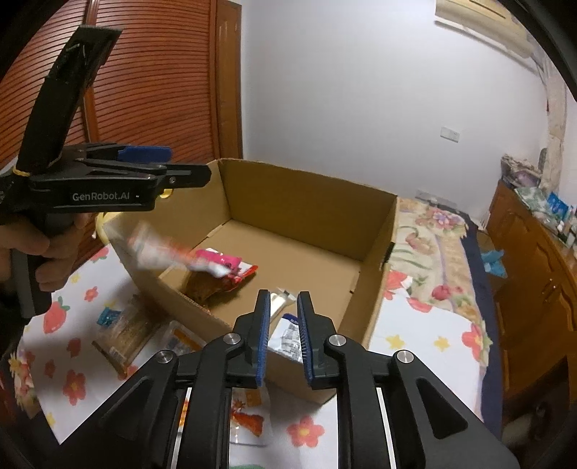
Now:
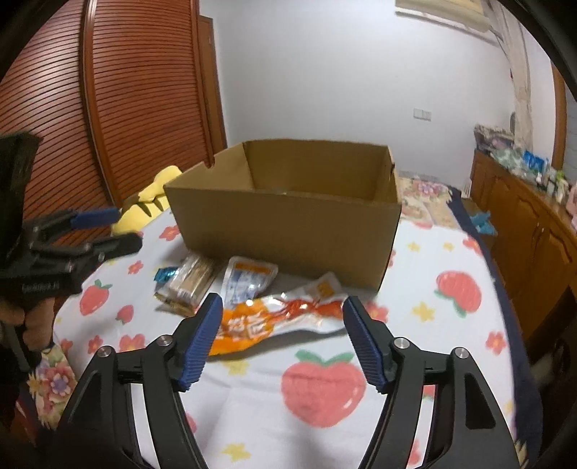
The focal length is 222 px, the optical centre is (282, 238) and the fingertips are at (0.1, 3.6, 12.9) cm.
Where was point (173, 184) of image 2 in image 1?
[114, 229]
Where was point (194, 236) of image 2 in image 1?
[137, 283]
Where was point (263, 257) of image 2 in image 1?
[200, 332]
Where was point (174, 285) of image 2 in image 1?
[110, 337]
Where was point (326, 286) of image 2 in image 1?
[255, 394]
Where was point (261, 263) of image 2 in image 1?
[196, 339]
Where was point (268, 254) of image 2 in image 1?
[203, 333]
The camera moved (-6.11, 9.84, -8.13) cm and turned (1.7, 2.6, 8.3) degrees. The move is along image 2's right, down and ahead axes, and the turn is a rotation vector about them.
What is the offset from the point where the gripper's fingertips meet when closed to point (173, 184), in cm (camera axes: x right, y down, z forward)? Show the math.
Match in image 1: (114, 229)
Lens distortion: too large to triangulate
Depth ≈ 29.7 cm
Right of the camera ≈ -16.3 cm
Down from the camera ≈ -8.1 cm
Offset = (right, down, depth) - fingertips = (-16.3, -8.1, 29.7) - (0.1, 3.6, 12.9) = (-16.4, -11.7, 16.8) cm
Between the fingers? no
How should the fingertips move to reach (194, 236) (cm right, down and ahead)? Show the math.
Match in image 1: (137, 283)
Lens distortion: too large to triangulate
Depth ≈ 31.8 cm
Right of the camera ≈ -13.4 cm
Down from the camera ≈ -0.3 cm
Offset = (right, down, depth) - fingertips = (-13.4, -0.3, 31.8) - (0.1, 3.6, 12.9) = (-13.5, -3.9, 18.9) cm
Between the fingers? no
